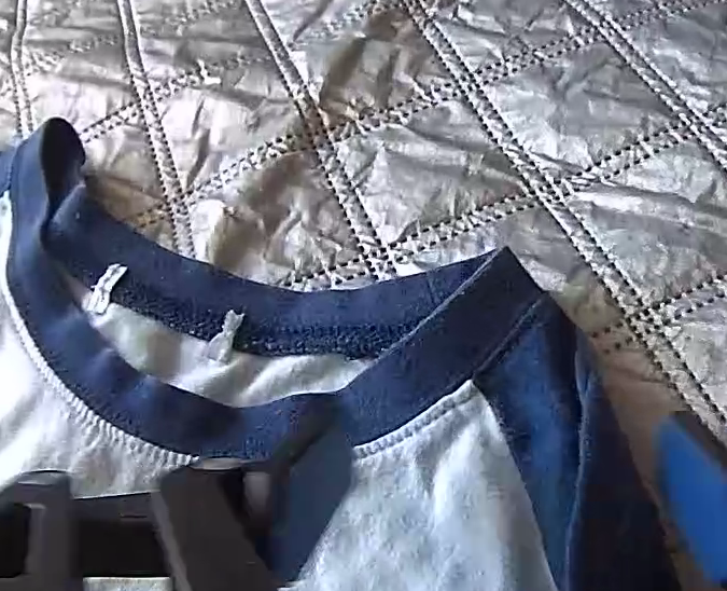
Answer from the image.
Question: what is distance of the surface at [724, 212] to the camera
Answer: 0.196 m

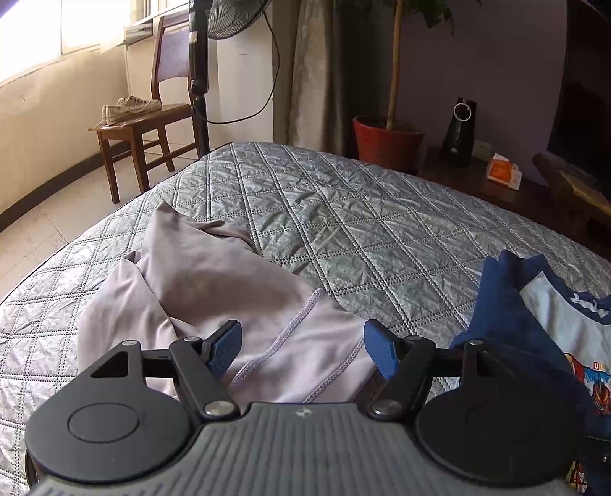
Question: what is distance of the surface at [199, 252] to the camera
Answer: 0.218 m

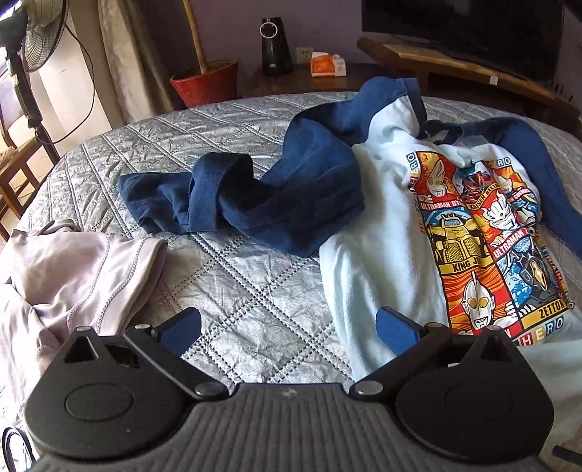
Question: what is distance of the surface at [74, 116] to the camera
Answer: 0.670 m

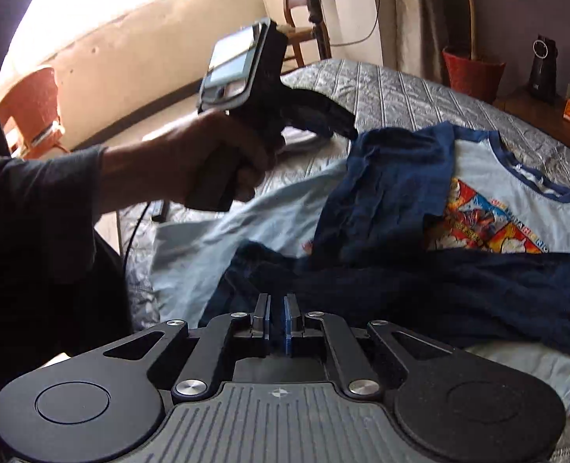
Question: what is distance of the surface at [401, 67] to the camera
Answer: 1.043 m

